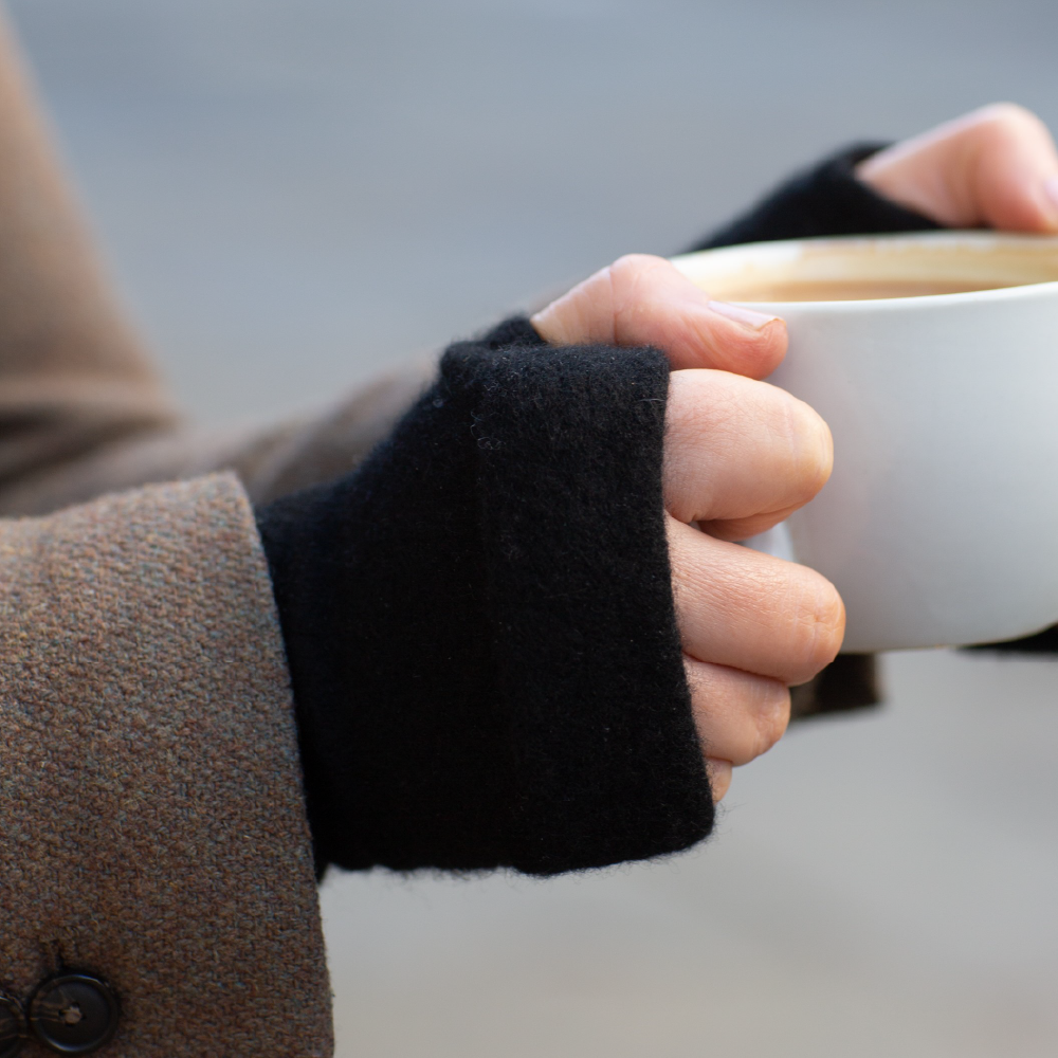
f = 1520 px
Does the black fingerless glove @ [495, 624] have a width larger than 20 centimetres? Write 1 for yes and 0 for no.
0
